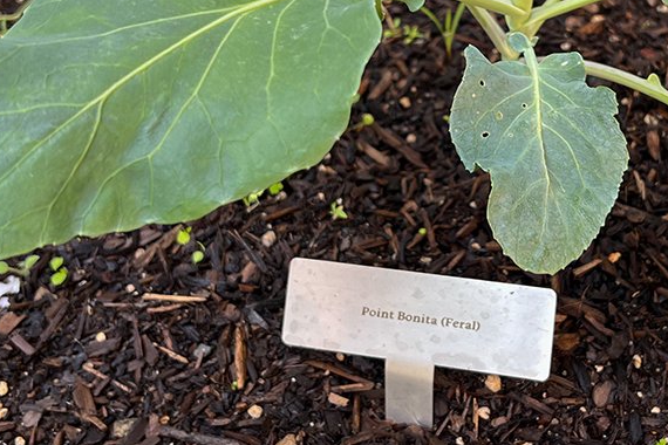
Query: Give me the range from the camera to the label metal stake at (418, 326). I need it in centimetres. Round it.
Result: 46 centimetres
